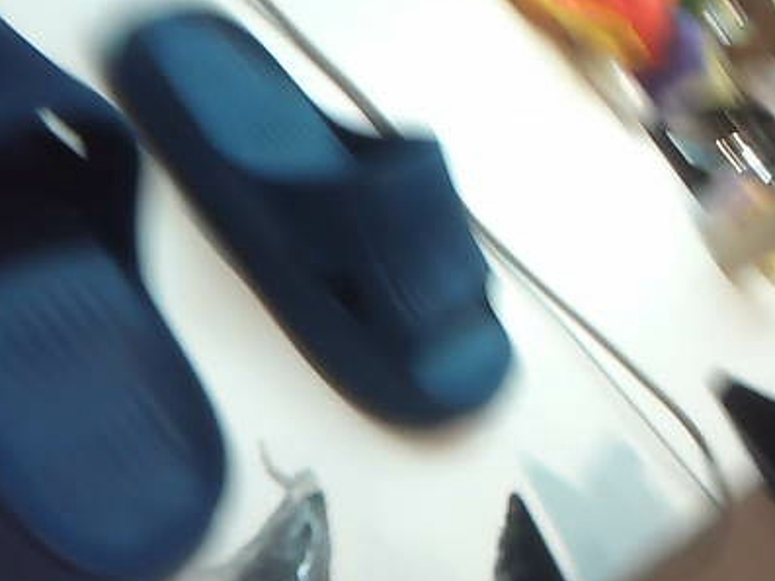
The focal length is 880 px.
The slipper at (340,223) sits 31.2 centimetres from the gripper's fingertips.
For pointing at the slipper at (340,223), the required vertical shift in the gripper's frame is down.
